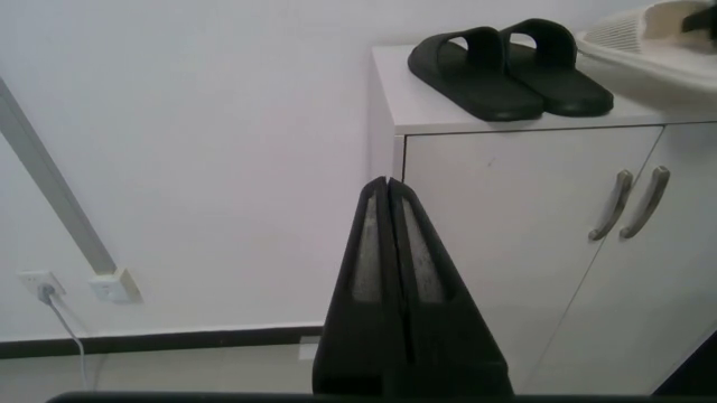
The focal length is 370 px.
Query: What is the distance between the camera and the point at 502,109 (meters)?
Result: 0.314m.
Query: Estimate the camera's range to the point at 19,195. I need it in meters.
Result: 0.665m.
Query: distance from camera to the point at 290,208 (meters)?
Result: 0.713m.
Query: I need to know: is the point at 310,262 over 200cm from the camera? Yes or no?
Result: No.
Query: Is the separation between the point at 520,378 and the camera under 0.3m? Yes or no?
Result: No.
